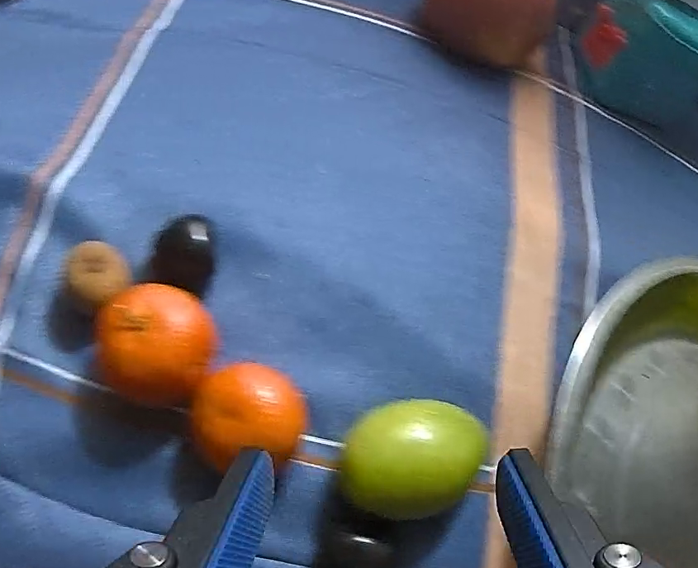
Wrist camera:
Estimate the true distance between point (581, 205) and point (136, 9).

Roughly 26.4 cm.

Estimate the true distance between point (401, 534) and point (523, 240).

Roughly 13.9 cm.

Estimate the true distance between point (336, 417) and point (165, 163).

Roughly 12.7 cm.

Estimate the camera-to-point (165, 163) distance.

Somewhere near 20.3 cm.

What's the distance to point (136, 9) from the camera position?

23.5 cm, roughly.

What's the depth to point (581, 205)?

24.2 cm or so.

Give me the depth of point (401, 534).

It's roughly 16.5 cm from the lens.

